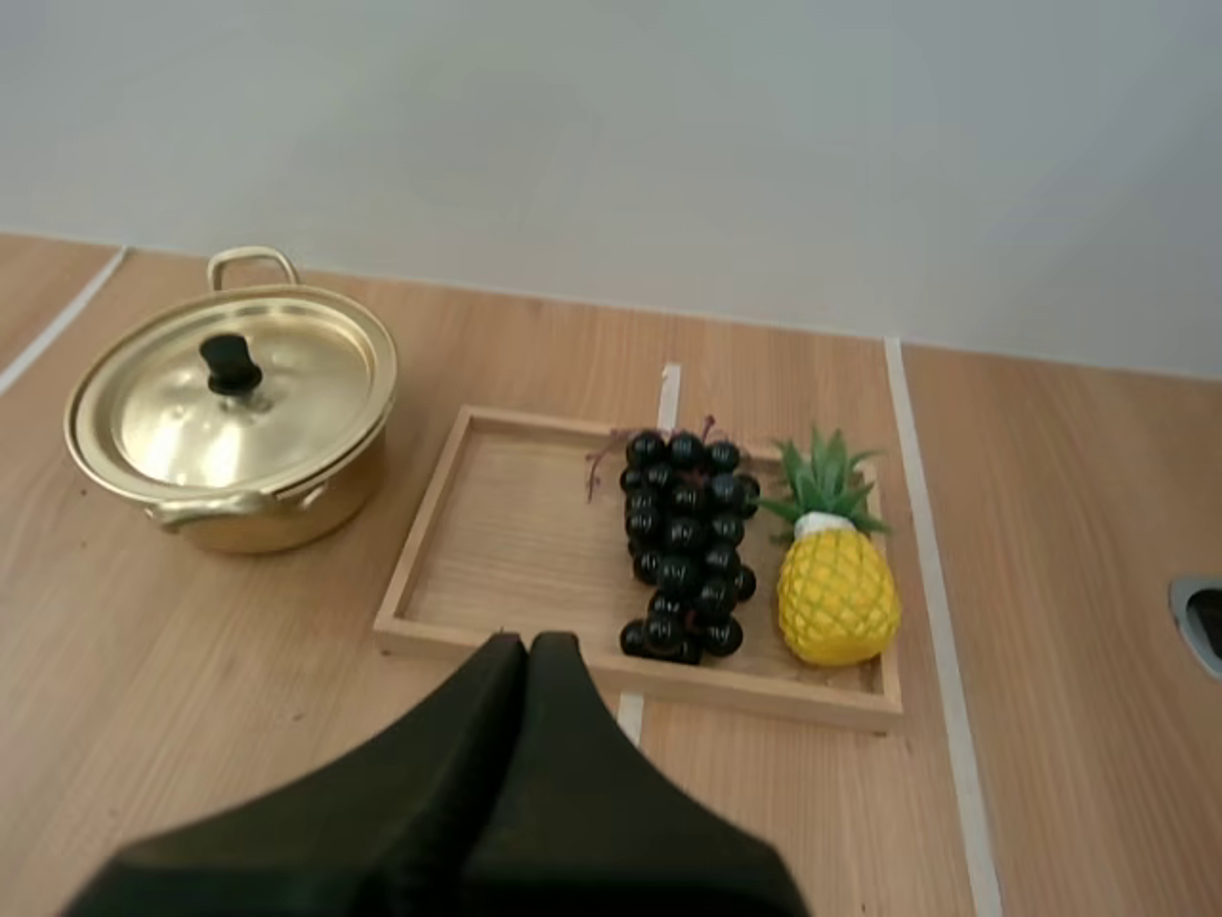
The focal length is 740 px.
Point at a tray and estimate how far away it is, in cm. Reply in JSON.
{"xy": [516, 545], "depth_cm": 42.0}
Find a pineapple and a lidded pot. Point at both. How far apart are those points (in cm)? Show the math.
Pineapple: at (837, 597), depth: about 34.4 cm
Lidded pot: at (230, 430), depth: about 37.8 cm
Offset across the image: about 31.2 cm
Depth offset = 37.8 - 34.4 = 3.4 cm
Distance = sqrt(offset across the image^2 + depth offset^2) = sqrt(31.2^2 + 3.4^2) = 31.4 cm
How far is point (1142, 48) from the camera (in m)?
0.398
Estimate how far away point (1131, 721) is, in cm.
37.9
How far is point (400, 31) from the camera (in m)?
0.440
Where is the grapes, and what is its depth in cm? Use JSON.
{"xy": [684, 545], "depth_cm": 37.0}
